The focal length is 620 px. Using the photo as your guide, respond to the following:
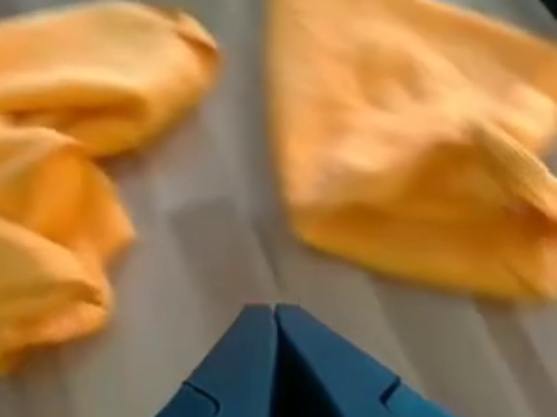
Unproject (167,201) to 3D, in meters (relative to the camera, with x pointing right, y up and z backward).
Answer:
(-0.066, 0.004, -0.364)

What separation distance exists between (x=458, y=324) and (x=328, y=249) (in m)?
0.077

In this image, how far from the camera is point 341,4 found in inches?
16.14

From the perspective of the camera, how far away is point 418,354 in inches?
12.69

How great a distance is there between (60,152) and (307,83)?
0.508ft

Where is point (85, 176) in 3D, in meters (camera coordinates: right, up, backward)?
(-0.103, 0.017, -0.323)

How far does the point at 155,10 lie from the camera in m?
0.409

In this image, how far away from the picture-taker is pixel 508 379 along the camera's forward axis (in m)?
0.317

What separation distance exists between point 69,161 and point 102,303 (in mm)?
75

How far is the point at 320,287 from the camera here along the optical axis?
0.339 metres

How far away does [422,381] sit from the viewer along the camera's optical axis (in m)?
0.316

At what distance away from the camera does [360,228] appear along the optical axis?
33.8 centimetres

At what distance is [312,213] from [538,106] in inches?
5.42

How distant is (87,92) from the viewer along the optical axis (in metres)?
0.343

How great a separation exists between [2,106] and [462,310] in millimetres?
271

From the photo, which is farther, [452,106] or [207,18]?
[207,18]

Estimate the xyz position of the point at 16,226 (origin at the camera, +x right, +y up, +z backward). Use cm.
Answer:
(-12.8, -0.9, -29.1)

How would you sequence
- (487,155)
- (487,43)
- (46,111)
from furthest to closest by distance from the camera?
1. (487,43)
2. (46,111)
3. (487,155)

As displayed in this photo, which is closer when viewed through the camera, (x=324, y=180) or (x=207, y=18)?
(x=324, y=180)

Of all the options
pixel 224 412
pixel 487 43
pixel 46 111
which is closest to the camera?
pixel 224 412

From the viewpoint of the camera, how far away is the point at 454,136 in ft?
1.045

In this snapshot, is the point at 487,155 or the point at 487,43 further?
the point at 487,43

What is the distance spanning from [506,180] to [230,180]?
15.0cm
